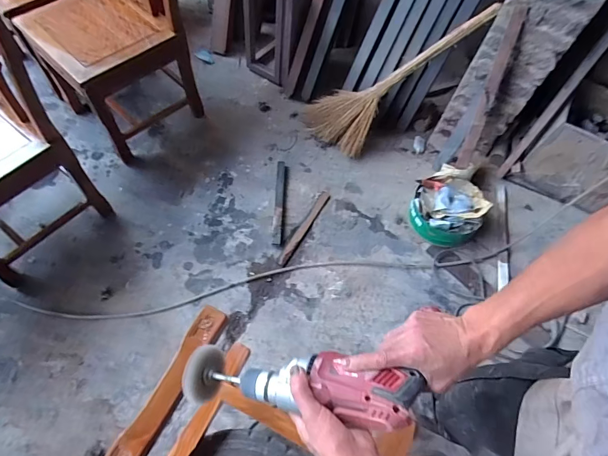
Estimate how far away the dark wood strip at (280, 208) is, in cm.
150.4
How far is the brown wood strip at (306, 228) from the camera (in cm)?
147.7
